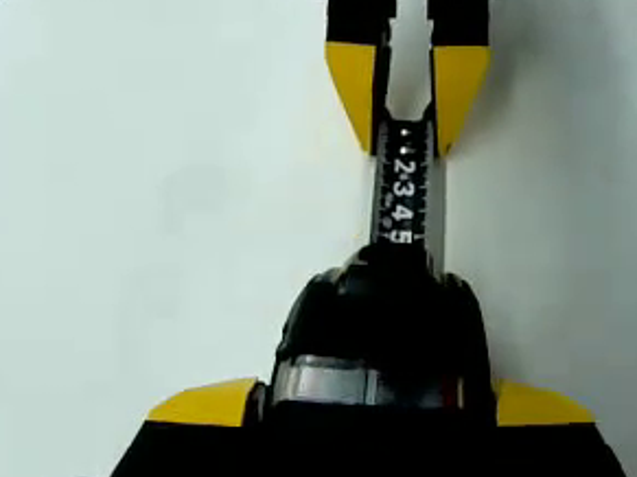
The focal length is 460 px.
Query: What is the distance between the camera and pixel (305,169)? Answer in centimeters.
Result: Its depth is about 20.2 cm.
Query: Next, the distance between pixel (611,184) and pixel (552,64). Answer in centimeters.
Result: Estimated: 7.4 cm.
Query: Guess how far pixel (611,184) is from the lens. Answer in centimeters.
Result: Roughly 17.3 cm.
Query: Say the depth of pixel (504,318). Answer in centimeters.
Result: I'd estimate 16.3 cm.
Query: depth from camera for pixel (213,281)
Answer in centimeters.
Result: I'd say 18.9 cm.
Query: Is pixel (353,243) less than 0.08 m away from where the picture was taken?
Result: no
